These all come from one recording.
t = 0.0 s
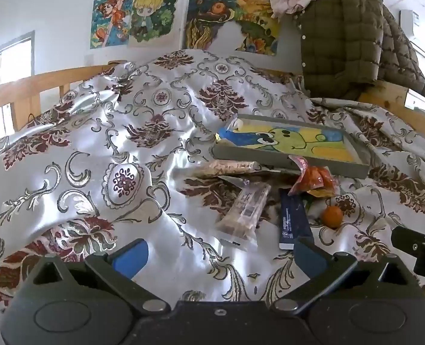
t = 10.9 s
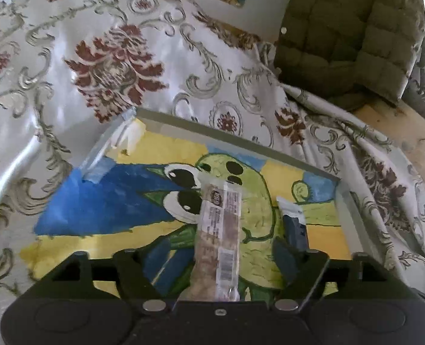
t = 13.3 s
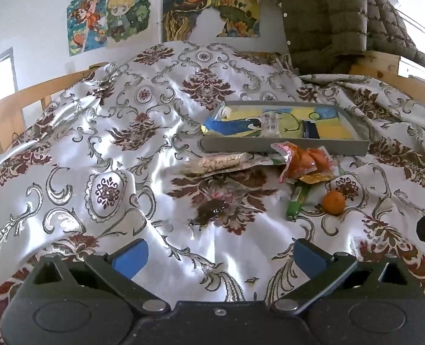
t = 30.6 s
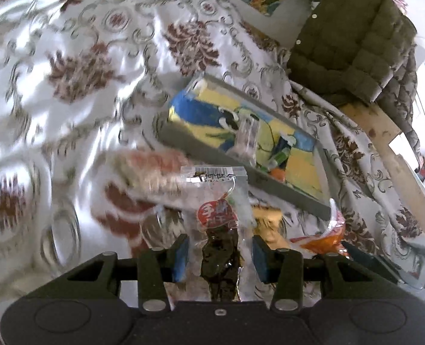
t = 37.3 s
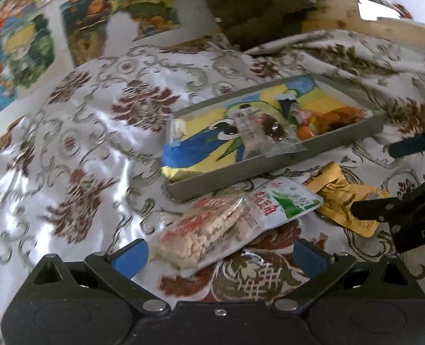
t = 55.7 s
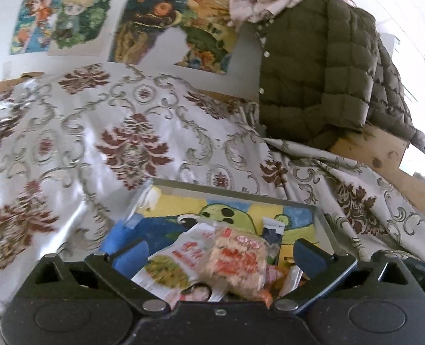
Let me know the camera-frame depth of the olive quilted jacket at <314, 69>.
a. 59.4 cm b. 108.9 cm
a.
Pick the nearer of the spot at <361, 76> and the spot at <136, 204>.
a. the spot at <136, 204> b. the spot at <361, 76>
a.
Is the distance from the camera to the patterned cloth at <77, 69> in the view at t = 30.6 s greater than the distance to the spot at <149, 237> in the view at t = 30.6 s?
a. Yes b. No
a.
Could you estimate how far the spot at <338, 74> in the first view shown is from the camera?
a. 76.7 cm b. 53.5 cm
a.
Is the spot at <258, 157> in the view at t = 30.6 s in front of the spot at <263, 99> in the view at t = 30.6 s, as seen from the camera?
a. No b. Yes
b.
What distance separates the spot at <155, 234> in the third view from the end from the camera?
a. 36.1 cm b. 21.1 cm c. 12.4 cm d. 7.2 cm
b.
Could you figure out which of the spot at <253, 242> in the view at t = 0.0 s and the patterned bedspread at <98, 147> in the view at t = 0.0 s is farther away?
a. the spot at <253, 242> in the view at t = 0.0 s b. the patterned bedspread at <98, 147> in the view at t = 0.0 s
b.
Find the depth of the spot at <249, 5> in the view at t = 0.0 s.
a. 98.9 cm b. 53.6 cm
a.
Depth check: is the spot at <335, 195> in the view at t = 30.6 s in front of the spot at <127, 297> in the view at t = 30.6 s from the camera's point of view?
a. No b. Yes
a.
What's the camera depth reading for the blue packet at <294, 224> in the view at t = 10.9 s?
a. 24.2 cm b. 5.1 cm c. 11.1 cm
a.
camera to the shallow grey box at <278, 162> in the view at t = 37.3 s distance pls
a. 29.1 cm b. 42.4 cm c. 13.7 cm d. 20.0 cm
a.
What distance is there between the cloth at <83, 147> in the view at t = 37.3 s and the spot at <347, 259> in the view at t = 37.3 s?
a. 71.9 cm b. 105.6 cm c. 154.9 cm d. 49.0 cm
d.
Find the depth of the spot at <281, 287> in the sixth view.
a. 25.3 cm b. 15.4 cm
a.
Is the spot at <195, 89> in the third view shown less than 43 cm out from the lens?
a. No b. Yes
a.
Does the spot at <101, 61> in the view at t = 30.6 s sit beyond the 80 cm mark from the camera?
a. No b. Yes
a.
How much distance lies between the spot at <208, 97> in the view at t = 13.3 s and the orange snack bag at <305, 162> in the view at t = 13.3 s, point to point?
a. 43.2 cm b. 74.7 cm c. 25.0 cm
a.
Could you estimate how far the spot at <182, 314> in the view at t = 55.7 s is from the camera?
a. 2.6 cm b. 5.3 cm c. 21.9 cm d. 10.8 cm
b.
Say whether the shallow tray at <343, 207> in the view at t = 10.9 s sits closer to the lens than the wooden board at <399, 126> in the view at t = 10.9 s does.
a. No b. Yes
b.
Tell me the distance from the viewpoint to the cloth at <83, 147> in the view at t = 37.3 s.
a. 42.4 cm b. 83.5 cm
a.
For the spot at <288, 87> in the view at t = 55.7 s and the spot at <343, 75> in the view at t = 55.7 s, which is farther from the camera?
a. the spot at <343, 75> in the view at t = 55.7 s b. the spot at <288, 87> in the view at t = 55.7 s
b.
